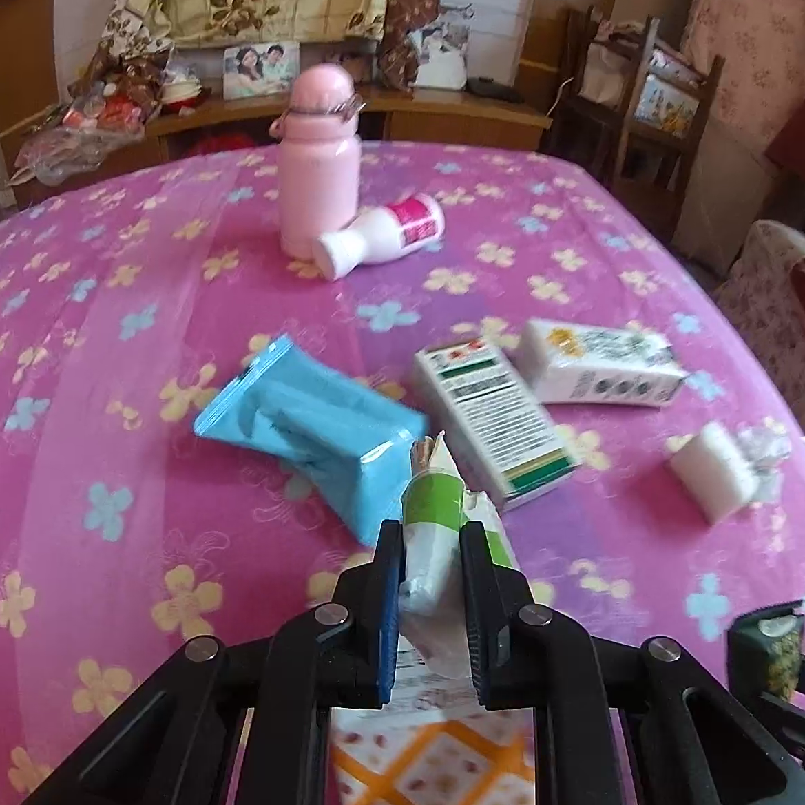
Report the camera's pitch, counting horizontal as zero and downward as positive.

51°

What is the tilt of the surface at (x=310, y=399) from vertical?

72°

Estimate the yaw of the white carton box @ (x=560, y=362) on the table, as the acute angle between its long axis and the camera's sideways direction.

2°

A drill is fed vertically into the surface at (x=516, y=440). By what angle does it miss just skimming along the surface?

89°

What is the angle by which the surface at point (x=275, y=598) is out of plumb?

90°

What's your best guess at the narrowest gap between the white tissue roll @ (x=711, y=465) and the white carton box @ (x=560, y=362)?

0.04 m

